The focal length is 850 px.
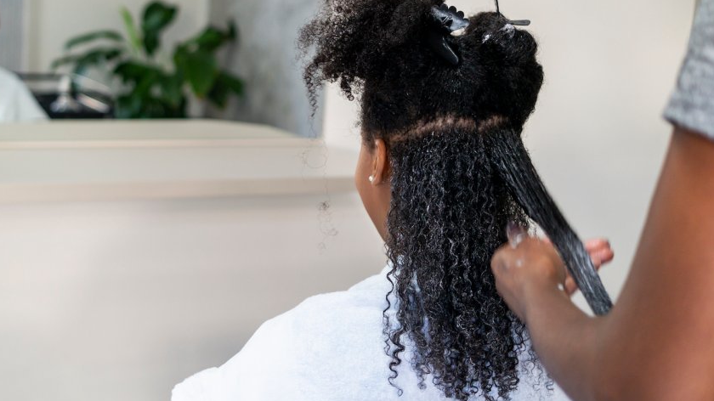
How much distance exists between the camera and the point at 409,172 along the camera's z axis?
0.92 meters

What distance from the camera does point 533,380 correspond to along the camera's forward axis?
0.97 meters

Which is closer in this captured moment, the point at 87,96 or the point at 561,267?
the point at 561,267

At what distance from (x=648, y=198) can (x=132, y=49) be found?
1.77m

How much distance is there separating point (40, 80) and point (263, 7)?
0.73 metres

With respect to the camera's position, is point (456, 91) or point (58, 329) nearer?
point (456, 91)

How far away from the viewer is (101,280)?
1459 mm

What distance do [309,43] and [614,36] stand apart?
120cm

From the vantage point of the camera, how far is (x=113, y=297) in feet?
4.84

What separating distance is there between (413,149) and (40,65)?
6.86ft

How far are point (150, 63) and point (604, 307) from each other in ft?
8.51

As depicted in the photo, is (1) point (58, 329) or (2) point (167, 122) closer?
(1) point (58, 329)

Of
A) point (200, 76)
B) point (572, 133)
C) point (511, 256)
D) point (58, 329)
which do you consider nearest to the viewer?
point (511, 256)

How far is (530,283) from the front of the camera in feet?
1.97

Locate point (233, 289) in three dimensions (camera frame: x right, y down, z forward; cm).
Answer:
(-23, 17, 160)

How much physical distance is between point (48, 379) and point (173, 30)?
1749mm

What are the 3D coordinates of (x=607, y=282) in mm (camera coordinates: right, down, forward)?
(631, 207, 2152)

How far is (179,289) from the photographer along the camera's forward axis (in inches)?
60.6

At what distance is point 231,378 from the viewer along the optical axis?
3.26 ft

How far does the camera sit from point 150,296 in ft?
4.97

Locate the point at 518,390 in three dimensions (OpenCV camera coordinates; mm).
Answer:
(182, 214, 962)

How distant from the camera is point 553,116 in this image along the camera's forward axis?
199 centimetres

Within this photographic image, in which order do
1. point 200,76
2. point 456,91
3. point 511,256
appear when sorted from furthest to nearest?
point 200,76
point 456,91
point 511,256
